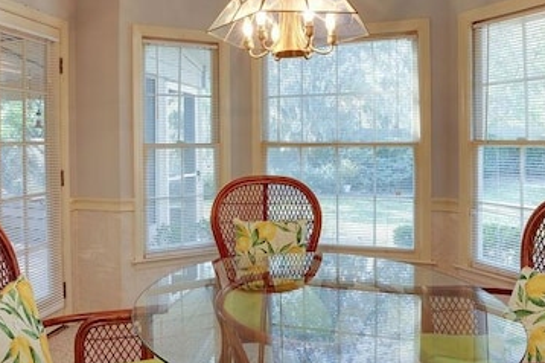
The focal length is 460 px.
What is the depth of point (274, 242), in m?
2.43
